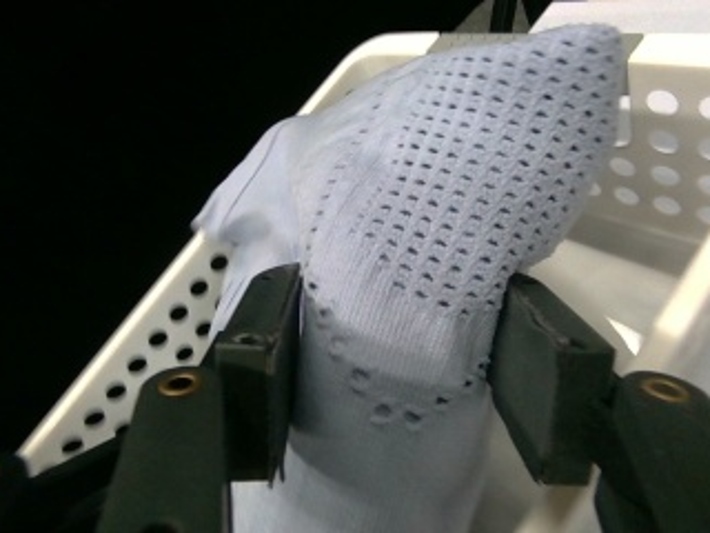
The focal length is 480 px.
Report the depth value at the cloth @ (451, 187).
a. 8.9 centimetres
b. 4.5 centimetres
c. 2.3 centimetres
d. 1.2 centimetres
a
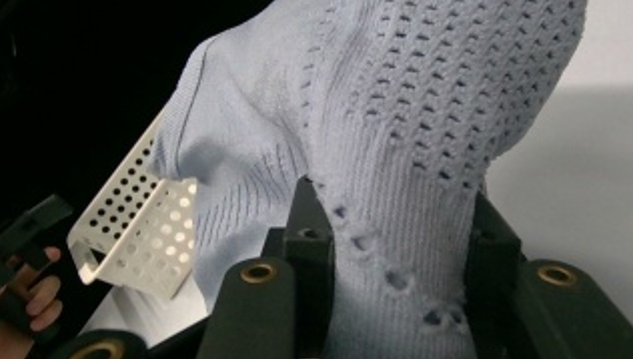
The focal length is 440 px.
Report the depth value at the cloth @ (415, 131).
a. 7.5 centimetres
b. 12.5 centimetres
a
